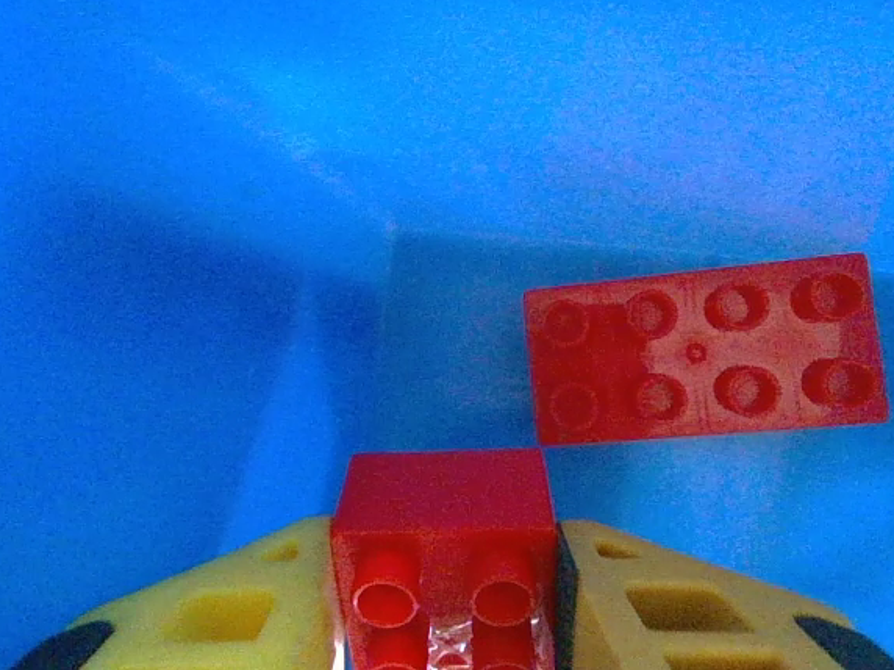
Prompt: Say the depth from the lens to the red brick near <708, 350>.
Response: around 12.0 cm

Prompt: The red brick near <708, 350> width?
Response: around 3.2 cm

